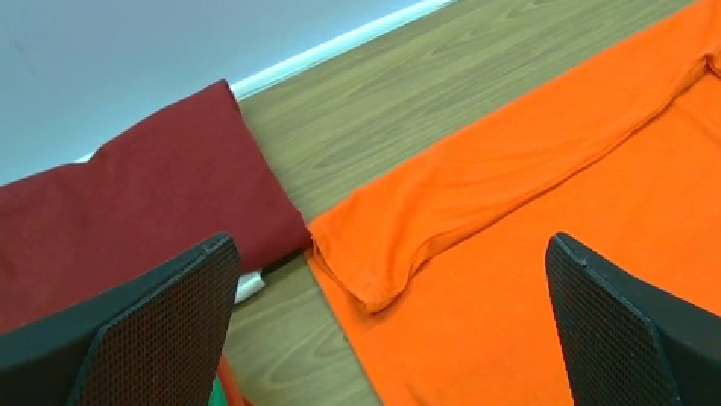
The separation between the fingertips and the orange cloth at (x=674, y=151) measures 0.39 metres.
